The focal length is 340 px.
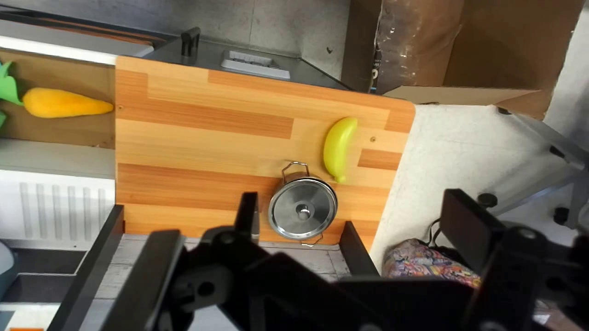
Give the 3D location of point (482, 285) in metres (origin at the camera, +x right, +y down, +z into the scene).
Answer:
(0.047, 0.030, 0.084)

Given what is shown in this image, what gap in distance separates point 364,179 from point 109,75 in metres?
0.39

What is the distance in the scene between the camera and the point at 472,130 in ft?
3.87

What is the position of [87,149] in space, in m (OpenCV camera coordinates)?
(-0.297, -0.023, 0.488)

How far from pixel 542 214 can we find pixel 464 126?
1.699ft

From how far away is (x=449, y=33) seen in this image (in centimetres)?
98.7

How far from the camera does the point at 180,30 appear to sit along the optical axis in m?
0.92

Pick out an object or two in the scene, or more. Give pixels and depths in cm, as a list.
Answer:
- light wood-block table [202, 151]: 45.9 cm

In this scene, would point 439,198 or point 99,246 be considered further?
point 439,198

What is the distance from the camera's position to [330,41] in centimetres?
99.5

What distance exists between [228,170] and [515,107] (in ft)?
2.25

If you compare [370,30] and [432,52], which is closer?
[370,30]

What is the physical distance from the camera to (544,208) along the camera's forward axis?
51.10 inches

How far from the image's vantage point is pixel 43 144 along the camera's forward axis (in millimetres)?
484

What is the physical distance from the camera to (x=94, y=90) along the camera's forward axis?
472mm

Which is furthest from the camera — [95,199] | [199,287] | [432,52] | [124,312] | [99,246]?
[432,52]

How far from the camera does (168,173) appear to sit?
0.46 m

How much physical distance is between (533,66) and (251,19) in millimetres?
700
